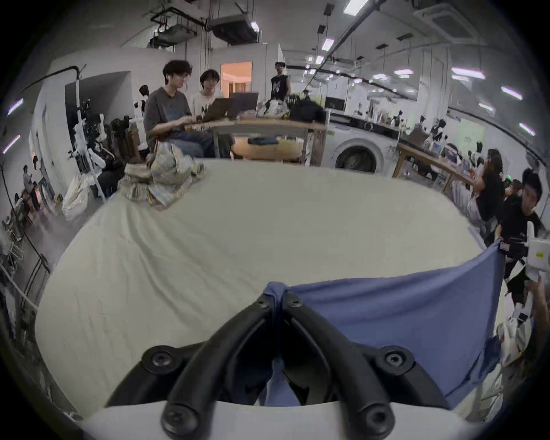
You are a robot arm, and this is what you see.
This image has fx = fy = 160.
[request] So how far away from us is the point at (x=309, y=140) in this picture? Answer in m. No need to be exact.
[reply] 1.17 m
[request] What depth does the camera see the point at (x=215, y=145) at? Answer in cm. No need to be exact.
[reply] 127 cm
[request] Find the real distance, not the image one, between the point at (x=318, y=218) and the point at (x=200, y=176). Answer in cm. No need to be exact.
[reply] 48 cm
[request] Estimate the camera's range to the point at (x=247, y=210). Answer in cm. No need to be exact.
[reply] 47 cm
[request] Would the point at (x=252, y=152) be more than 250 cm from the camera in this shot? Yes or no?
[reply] no
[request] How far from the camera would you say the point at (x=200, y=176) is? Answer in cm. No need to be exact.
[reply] 60 cm
